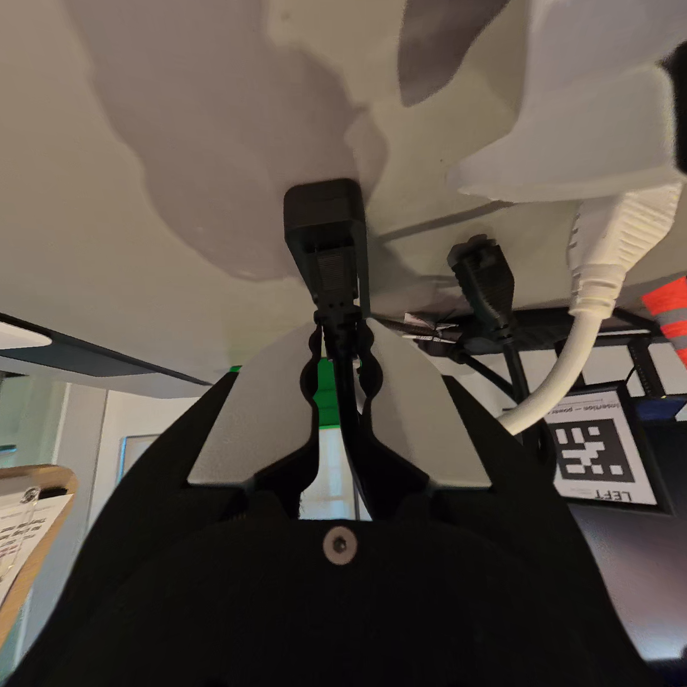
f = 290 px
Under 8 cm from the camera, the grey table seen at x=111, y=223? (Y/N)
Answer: N
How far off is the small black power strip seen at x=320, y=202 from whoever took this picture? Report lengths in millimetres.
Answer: 128 mm
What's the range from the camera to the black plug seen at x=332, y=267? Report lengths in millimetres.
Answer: 133 mm
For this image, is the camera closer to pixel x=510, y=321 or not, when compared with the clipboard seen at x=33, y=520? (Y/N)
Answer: Y
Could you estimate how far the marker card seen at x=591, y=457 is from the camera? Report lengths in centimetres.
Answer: 76.1 cm
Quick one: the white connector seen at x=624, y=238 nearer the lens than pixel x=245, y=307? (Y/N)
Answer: Y
